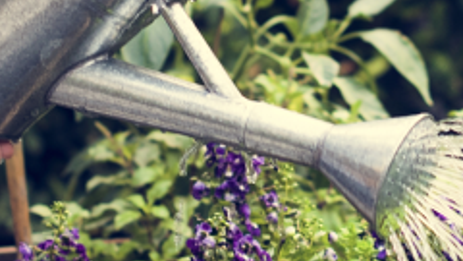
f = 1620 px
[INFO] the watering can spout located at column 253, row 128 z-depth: 112.5 centimeters
